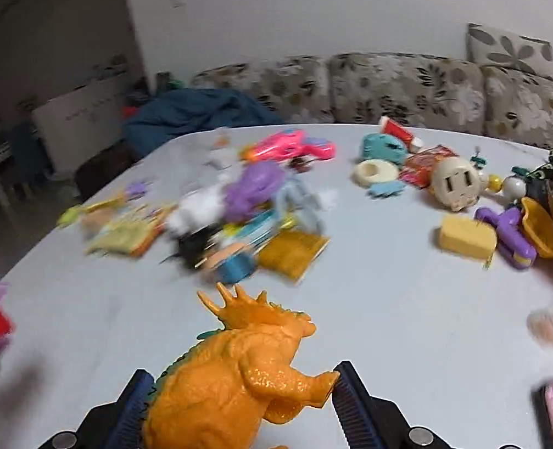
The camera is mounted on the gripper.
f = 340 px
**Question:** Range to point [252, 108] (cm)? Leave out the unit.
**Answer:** 153.8

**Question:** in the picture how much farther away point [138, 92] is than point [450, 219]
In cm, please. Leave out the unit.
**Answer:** 304.7

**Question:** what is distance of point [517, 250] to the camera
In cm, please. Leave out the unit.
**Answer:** 27.9

